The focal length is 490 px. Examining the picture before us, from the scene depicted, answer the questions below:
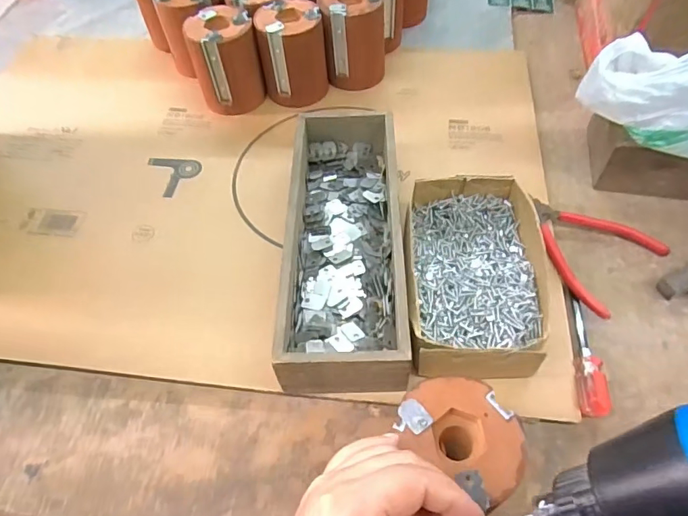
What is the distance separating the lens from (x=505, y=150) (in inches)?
21.69

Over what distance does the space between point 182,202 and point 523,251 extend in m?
0.35

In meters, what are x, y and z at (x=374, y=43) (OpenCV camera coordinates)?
(0.037, -0.261, 0.592)

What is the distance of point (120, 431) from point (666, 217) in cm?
55.7

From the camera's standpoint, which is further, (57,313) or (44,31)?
(44,31)

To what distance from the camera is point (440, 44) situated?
0.69 metres

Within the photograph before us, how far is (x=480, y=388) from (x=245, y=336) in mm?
221

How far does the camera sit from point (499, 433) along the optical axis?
28.9 centimetres

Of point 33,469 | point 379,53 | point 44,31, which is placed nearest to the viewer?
point 33,469

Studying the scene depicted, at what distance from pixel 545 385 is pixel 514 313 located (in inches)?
2.71

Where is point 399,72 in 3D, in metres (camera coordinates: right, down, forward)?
(0.072, -0.243, 0.638)

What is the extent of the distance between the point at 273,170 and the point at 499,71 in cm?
32.2

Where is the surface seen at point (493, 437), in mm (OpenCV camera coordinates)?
(89, 107, 289)

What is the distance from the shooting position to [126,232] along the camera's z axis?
19.68 inches

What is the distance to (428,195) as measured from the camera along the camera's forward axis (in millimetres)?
483

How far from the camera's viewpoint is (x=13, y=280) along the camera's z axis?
0.48m

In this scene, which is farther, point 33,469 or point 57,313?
point 57,313

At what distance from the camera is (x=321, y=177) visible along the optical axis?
1.704 ft

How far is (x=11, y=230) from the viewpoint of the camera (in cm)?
51.1

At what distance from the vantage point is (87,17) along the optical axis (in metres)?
0.76

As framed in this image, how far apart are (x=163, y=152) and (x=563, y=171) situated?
1.510 feet

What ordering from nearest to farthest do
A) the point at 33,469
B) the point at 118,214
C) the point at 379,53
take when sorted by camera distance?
the point at 33,469, the point at 118,214, the point at 379,53

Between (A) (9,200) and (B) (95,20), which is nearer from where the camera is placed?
(A) (9,200)
